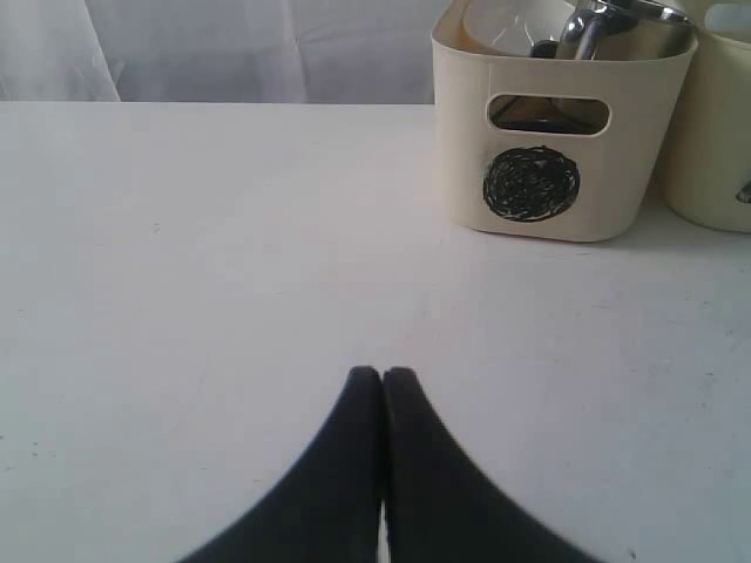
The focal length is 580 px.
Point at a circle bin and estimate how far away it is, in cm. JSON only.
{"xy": [554, 184], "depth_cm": 41.3}
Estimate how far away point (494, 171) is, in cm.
41.9
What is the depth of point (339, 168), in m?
0.569
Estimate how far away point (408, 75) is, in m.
0.742
